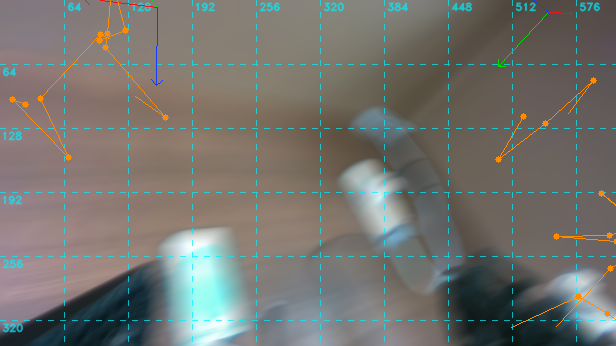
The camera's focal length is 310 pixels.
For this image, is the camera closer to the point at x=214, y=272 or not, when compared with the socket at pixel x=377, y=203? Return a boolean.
True
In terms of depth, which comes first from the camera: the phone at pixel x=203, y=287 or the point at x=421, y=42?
The phone at pixel x=203, y=287
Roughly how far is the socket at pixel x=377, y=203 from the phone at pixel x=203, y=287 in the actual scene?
42.8cm
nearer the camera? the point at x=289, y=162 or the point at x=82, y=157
The point at x=82, y=157
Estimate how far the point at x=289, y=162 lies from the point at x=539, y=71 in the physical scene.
71.1cm
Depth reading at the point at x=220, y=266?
42.5cm
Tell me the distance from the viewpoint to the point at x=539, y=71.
81.3cm
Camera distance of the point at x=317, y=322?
46.0cm
